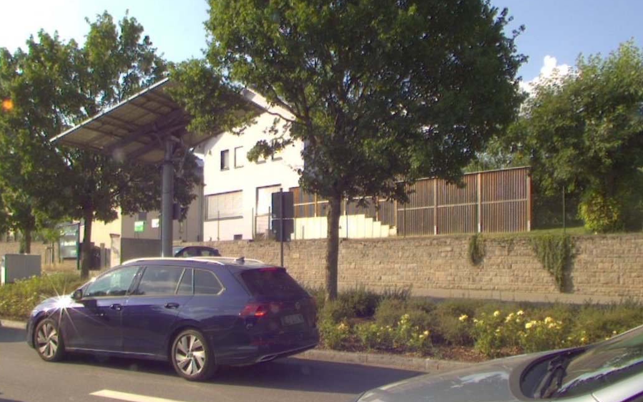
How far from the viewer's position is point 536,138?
2141cm

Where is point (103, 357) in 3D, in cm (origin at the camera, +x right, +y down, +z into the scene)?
(-327, 225, 878)

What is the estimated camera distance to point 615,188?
913 inches

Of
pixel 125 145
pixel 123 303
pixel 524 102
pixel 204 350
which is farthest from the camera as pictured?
pixel 125 145

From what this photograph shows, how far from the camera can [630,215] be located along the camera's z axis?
74.8ft

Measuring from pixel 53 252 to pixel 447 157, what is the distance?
40781mm

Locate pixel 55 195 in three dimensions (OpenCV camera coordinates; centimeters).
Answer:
(-820, -20, 1825)

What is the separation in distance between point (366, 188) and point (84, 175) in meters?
10.5

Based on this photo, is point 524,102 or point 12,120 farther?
point 12,120

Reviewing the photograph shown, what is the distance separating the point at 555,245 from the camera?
22.1 meters

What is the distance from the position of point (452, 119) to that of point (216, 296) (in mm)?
4570

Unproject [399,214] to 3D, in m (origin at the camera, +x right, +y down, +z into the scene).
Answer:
(3.57, 0.64, 29.33)

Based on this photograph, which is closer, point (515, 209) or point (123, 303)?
point (123, 303)

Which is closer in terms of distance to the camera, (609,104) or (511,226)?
(609,104)

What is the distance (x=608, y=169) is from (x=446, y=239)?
629cm

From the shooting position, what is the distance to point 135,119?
1426 cm

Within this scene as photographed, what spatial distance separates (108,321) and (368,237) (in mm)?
23679

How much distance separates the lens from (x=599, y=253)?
21.2 m

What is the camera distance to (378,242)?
89.7 feet

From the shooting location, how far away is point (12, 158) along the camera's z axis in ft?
54.4

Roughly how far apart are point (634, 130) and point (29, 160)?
17.8 meters

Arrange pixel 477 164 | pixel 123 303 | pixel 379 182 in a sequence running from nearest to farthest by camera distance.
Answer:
pixel 123 303 < pixel 477 164 < pixel 379 182

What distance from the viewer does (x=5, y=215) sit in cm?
2739
